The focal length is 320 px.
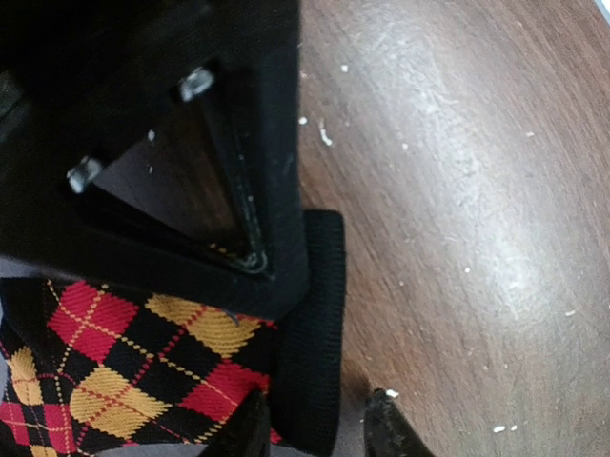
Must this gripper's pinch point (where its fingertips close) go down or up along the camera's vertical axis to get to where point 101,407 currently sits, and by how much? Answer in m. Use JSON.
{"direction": "down", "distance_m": 0.018}

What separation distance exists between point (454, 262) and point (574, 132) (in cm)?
6.5

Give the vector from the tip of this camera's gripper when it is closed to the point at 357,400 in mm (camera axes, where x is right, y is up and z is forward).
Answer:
(14, -2, 7)

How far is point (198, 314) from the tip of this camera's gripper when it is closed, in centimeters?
4.8

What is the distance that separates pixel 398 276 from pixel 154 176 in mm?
87

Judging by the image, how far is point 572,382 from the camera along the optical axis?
90 mm

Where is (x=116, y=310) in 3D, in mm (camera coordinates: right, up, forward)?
(-71, -26, 99)

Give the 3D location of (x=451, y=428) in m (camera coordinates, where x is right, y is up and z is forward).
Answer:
(0.051, -0.070, 0.097)

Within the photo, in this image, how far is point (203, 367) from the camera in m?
0.099

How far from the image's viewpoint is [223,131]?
70 millimetres

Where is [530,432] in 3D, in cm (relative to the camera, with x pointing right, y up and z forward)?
(8.8, -7.9, 9.4)

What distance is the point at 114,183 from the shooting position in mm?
102

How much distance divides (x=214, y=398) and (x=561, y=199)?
0.137m

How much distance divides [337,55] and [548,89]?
74mm

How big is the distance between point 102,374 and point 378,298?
4.33 inches

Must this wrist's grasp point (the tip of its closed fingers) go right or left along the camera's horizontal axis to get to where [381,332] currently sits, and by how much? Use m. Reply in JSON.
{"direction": "right", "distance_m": 0.020}

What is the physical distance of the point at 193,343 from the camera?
0.322ft

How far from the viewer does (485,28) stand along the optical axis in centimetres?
8.2

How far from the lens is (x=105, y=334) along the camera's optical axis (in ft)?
0.329

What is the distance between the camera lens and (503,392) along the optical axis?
94 mm

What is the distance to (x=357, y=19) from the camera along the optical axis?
8.7 centimetres

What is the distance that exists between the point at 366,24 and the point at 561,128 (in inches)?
2.94
